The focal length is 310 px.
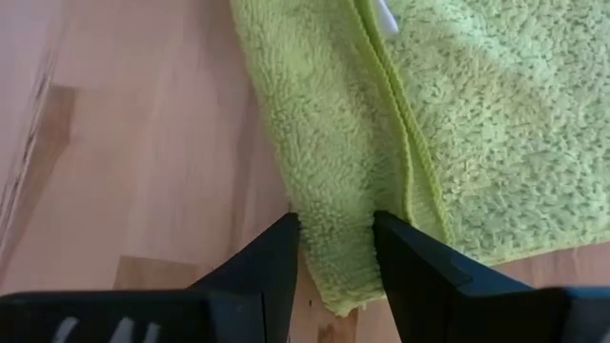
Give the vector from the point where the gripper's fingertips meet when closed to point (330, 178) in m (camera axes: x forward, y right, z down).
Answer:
(0.004, -0.002, -0.016)

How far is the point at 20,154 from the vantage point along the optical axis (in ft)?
0.39

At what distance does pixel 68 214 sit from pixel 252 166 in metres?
0.07

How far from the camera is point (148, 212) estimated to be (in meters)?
0.11

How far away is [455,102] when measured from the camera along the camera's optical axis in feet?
0.40

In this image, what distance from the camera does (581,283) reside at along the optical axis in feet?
0.37

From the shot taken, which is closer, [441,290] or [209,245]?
[441,290]

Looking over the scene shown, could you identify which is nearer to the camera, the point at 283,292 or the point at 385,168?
the point at 283,292

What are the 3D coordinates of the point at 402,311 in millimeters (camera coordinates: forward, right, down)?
(81, 25, 37)

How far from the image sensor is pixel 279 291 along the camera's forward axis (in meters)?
0.07

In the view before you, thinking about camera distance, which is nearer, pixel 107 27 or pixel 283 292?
pixel 283 292

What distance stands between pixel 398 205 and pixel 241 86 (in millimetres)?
74

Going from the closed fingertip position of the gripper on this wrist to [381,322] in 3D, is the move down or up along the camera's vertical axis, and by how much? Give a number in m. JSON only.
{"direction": "down", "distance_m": 0.032}

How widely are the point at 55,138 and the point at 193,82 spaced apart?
0.06 meters

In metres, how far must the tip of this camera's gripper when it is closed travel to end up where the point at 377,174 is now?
0.02

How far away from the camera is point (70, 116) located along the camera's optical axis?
12.0 cm

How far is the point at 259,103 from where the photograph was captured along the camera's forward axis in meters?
0.12

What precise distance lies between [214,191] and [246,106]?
0.112 ft

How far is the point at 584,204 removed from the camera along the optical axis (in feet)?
0.37

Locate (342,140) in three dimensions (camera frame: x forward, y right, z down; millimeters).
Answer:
(116, 13, -12)

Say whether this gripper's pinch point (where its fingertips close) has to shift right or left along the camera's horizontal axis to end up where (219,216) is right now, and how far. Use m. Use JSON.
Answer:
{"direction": "left", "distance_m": 0.042}

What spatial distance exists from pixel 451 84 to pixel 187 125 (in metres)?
0.10

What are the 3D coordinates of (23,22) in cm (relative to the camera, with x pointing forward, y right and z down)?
(12.8, -11.8, -6.3)

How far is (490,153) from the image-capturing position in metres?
0.12

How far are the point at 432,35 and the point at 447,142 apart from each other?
0.04m
